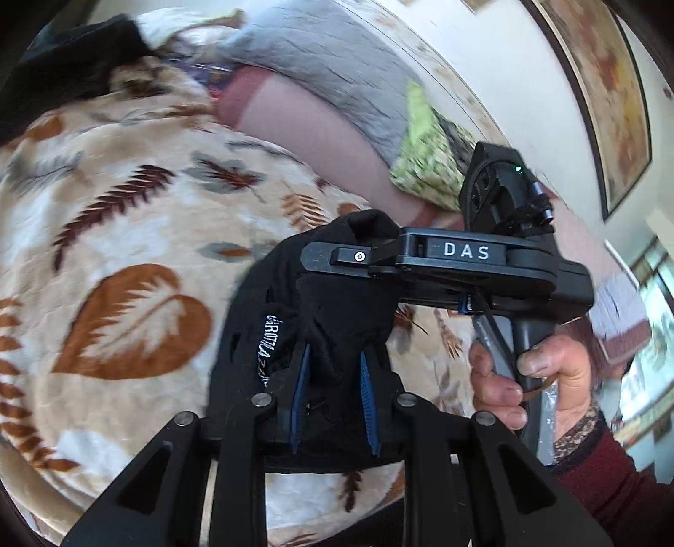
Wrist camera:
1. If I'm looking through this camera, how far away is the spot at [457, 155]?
65.5 cm
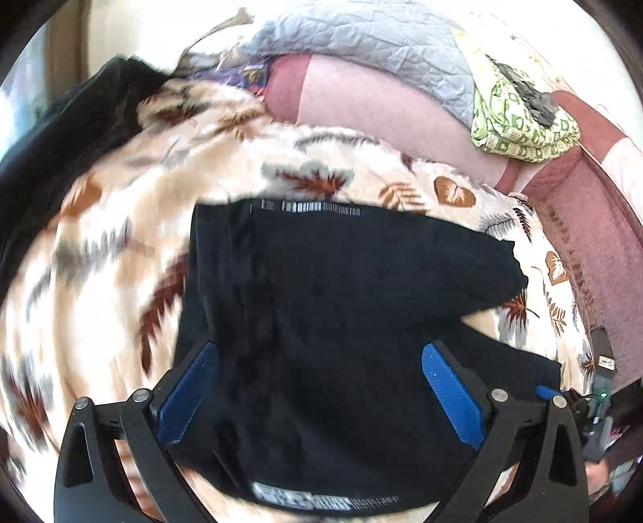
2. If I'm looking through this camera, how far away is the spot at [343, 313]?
23.9 cm
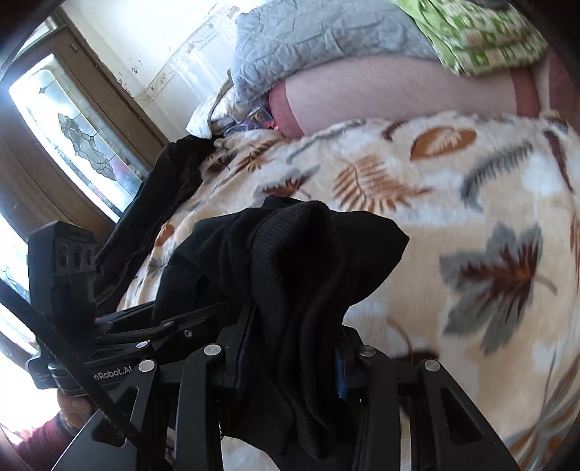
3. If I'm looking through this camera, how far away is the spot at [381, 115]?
43.5 cm
